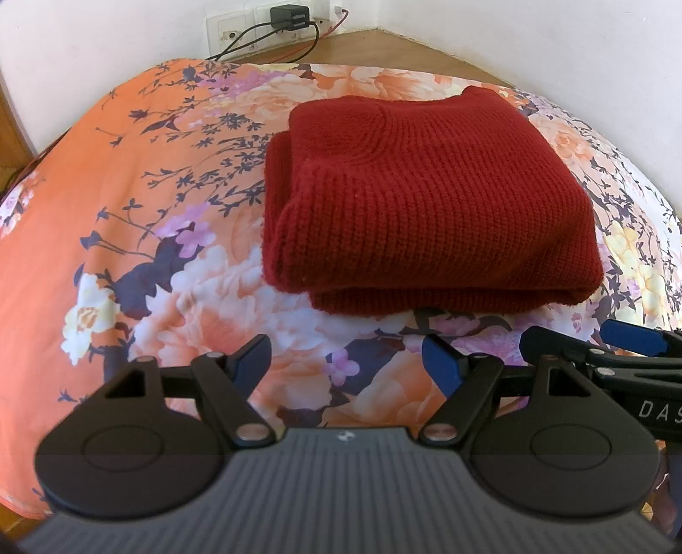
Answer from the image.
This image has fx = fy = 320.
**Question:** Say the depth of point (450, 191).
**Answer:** roughly 0.148 meters

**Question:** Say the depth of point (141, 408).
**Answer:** roughly 0.062 meters

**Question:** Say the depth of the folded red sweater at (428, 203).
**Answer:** roughly 0.141 meters

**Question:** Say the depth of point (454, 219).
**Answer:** roughly 0.141 meters

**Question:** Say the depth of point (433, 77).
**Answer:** roughly 0.423 meters

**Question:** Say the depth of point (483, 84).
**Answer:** roughly 0.428 meters

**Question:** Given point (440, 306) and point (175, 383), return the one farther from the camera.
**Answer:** point (440, 306)

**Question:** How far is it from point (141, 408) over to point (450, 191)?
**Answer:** roughly 0.153 meters

